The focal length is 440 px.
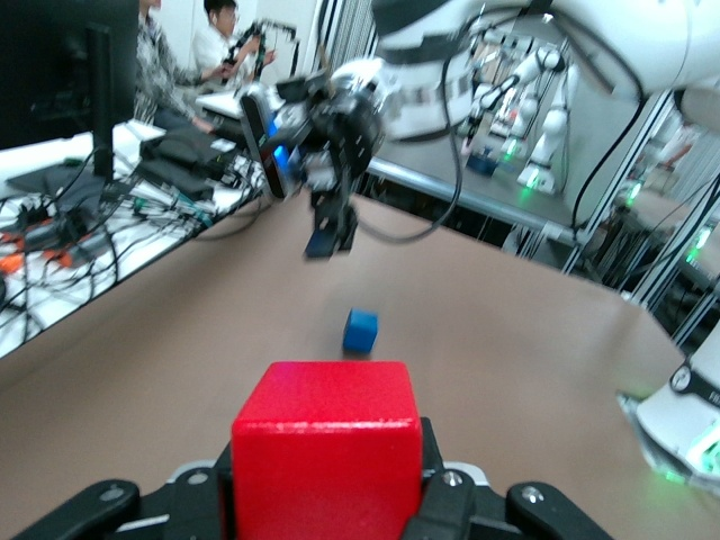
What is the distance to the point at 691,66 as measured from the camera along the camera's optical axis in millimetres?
437

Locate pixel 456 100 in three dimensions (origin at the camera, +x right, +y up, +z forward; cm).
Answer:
(10.5, 19.7, 49.1)

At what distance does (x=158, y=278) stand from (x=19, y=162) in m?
0.512

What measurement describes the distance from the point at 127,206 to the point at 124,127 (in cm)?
49.0

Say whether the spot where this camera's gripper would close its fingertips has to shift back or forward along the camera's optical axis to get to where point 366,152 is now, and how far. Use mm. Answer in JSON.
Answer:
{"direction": "forward", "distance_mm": 326}

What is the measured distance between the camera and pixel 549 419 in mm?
735

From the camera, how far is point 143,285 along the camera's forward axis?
28.24 inches

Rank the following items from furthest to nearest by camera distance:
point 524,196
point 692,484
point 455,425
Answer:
point 524,196 → point 692,484 → point 455,425

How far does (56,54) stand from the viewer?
2.654 feet

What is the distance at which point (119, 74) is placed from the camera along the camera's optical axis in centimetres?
98.9

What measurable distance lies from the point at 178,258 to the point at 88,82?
432 mm

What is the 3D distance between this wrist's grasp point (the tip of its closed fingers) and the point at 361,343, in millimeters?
567

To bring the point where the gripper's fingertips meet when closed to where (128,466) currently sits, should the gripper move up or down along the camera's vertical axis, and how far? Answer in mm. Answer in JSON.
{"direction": "down", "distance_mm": 139}

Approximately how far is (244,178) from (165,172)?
233 mm

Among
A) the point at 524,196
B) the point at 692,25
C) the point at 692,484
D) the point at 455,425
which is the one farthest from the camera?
the point at 524,196

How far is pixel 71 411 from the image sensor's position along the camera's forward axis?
48.7 centimetres

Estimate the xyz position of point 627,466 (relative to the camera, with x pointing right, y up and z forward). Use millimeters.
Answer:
(421, -306, 690)

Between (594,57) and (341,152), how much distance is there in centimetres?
28.0

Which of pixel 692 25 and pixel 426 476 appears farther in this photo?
pixel 692 25

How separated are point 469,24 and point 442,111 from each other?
8.9cm

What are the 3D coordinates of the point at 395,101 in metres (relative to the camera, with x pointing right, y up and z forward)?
(0.036, 0.196, 0.493)

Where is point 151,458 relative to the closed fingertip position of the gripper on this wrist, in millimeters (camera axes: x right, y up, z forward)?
(-220, -137, 305)

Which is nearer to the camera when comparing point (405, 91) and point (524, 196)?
point (405, 91)

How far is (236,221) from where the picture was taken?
1.024m

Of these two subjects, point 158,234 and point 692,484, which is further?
point 158,234

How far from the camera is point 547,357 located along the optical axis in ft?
2.971

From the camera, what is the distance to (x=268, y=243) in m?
0.970
